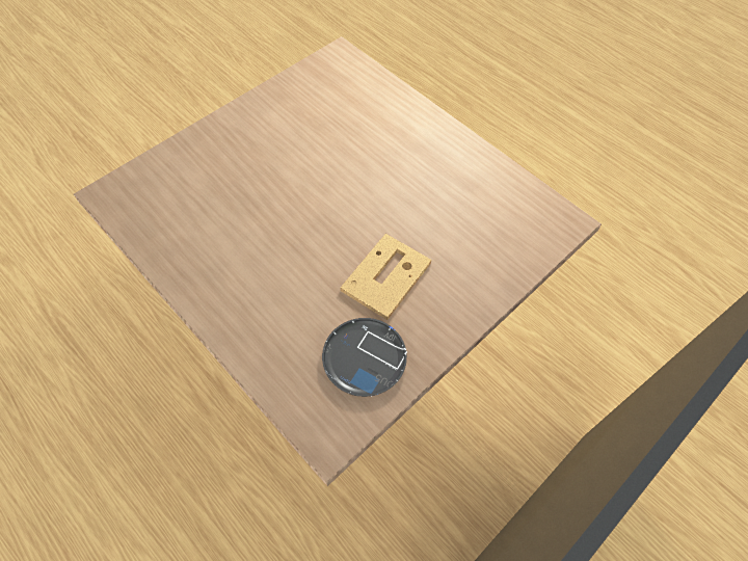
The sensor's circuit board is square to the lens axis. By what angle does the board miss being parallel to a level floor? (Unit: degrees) around 31 degrees
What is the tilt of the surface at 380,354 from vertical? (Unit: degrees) around 90 degrees
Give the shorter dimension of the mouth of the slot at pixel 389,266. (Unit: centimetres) around 2.1 centimetres
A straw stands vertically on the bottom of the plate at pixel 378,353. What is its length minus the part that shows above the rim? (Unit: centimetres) around 1.1 centimetres
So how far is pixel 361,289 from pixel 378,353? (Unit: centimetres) around 13.6 centimetres
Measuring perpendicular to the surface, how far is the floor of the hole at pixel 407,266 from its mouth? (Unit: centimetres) around 1.3 centimetres
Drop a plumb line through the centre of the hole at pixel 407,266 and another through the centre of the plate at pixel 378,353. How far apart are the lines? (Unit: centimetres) around 21.2 centimetres
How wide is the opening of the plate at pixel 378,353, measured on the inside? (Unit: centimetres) around 14.9 centimetres
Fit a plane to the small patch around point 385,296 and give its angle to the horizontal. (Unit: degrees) around 0 degrees
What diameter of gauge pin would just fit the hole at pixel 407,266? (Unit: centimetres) around 2.0 centimetres
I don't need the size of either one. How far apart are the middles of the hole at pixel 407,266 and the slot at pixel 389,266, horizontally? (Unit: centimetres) around 3.5 centimetres
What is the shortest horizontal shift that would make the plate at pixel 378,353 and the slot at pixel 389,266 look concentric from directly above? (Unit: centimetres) around 20.0 centimetres
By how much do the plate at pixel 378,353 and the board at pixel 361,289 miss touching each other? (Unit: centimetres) around 1.3 centimetres
